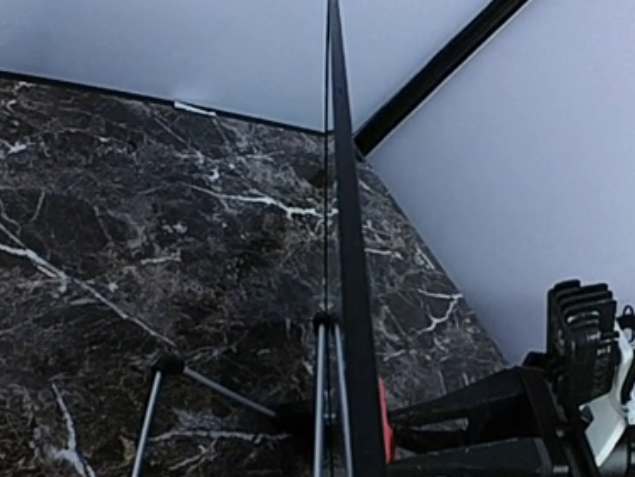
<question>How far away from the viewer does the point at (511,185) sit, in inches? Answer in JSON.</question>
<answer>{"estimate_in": 33.7}</answer>
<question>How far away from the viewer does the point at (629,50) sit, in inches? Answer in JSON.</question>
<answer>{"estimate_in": 28.9}</answer>
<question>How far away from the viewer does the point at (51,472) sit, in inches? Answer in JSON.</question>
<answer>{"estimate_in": 11.2}</answer>
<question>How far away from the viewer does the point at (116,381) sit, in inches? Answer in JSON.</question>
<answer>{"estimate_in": 14.1}</answer>
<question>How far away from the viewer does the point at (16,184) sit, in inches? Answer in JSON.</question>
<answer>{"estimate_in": 15.7}</answer>
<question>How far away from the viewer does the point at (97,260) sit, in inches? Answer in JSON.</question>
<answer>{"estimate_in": 16.3}</answer>
